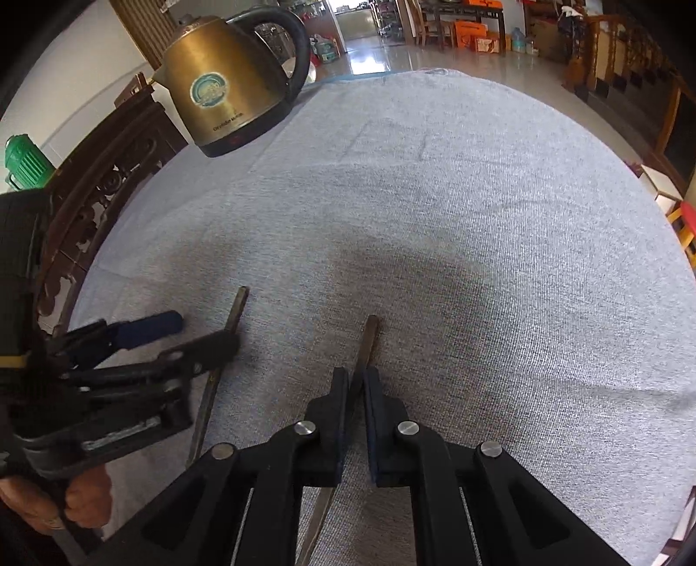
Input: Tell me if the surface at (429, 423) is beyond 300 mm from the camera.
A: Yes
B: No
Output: B: No
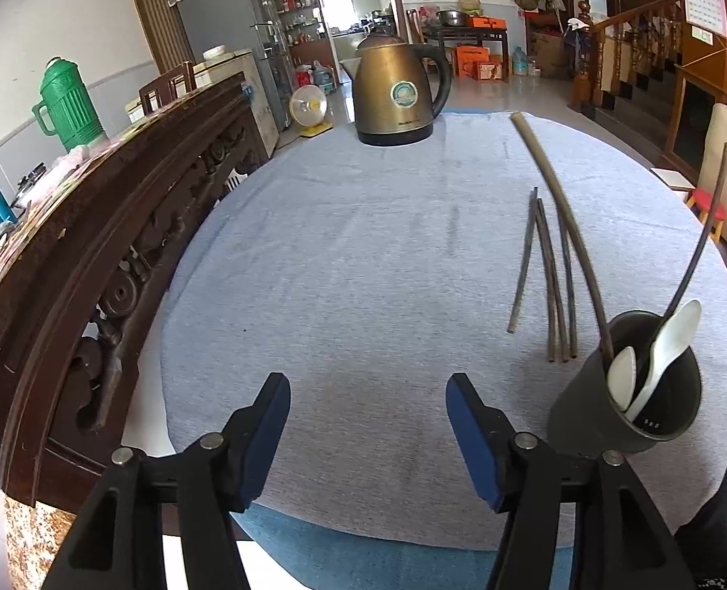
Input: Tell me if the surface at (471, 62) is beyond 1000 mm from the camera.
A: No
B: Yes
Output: B: Yes
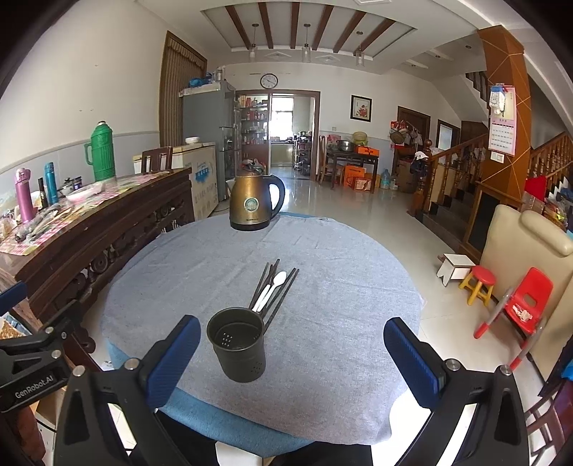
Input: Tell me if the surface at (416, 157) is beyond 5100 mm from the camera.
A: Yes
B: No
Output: B: No
